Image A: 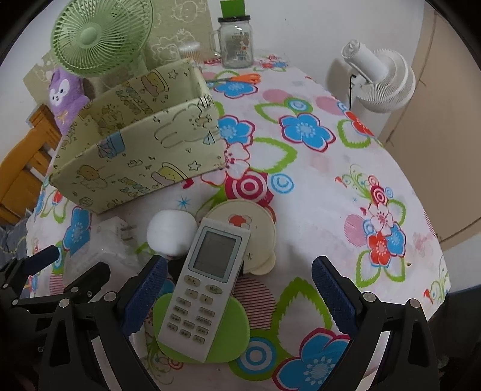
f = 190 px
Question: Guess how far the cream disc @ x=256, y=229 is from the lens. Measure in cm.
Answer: 17.4 cm, roughly.

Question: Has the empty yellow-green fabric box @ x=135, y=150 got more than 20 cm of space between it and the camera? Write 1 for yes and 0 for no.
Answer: 0

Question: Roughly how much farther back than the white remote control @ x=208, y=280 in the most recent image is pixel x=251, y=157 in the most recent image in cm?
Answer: 8.5 cm, approximately.

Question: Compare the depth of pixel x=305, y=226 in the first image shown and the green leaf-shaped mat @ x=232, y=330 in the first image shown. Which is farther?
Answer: Pixel x=305, y=226 in the first image shown is more distant.

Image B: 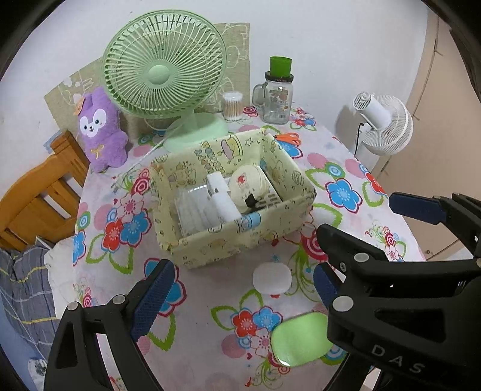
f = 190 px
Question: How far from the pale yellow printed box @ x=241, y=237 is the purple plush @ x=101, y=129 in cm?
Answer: I get 41.6 cm.

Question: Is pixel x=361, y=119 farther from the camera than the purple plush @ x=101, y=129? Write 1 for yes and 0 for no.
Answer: 1

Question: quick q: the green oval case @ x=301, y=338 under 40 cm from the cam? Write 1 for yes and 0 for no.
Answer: 1

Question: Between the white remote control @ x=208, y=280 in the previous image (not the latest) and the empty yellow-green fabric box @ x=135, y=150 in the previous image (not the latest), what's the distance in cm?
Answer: Somewhere around 12.8 cm.

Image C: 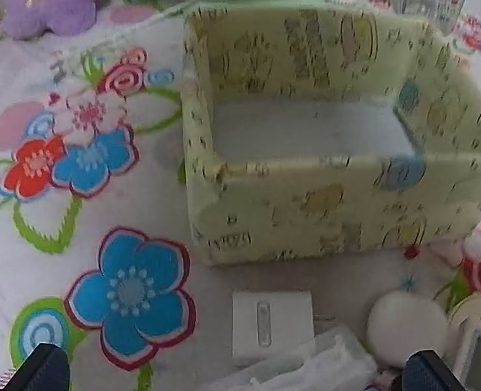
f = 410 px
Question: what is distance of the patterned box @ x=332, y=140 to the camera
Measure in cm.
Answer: Around 31.8 cm.

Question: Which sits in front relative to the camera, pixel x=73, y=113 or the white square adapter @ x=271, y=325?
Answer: The white square adapter @ x=271, y=325 sits closer.

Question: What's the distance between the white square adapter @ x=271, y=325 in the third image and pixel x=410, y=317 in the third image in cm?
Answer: Estimated: 8.9 cm.

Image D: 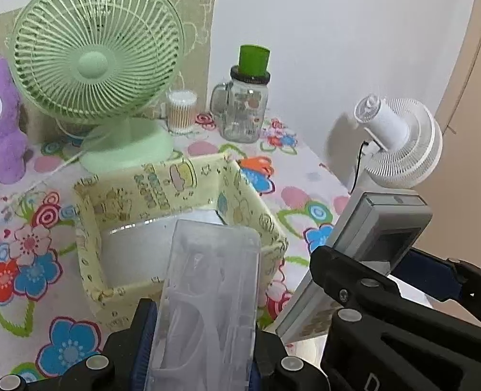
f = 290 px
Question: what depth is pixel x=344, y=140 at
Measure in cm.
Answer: Depth: 98.2 cm.

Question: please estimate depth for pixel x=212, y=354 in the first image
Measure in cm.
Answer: 12.4 cm.

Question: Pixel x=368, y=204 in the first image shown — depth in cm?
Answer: Close to 18.0 cm.

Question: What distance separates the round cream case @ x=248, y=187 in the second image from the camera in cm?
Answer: Close to 29.0 cm.

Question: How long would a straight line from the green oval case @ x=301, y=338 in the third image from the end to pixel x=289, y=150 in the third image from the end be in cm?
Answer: It's about 37.4 cm.

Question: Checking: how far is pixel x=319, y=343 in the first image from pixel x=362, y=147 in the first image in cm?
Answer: 25.6 cm

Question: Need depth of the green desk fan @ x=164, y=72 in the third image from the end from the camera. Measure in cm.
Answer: 20.0 cm, roughly.

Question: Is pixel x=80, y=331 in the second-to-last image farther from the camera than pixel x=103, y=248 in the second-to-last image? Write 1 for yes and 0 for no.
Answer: 0

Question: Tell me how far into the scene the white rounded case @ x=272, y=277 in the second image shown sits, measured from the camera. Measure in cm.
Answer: About 24.1 cm.

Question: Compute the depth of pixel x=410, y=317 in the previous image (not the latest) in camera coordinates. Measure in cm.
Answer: That's 22.4 cm.

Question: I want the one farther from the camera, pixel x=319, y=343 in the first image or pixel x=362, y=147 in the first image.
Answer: Pixel x=362, y=147 in the first image is the more distant one.

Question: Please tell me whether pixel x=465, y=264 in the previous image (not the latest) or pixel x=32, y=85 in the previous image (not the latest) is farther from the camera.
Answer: My answer is pixel x=32, y=85 in the previous image (not the latest).

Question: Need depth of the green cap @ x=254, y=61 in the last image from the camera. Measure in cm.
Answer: Its depth is about 47.0 cm.

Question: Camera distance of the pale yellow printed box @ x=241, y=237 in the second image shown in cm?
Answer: That's 21.9 cm.

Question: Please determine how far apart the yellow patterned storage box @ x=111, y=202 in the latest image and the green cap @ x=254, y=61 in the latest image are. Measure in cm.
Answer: About 33.2 cm apart.

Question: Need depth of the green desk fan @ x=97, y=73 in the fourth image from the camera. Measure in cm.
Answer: Approximately 28.7 cm.

